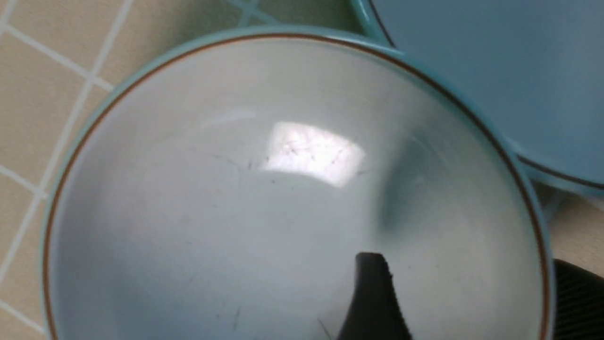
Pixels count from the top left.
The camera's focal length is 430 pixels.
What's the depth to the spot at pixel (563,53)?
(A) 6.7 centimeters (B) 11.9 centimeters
(B)
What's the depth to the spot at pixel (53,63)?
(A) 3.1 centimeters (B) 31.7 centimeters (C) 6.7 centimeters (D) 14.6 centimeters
(D)
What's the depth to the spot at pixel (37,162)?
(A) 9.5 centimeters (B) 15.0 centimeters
(B)
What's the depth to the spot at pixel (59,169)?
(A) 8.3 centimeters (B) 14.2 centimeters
(B)
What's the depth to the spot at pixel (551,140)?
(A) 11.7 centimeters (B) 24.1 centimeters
(A)
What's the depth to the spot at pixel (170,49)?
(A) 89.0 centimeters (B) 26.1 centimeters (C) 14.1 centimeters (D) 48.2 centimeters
(C)
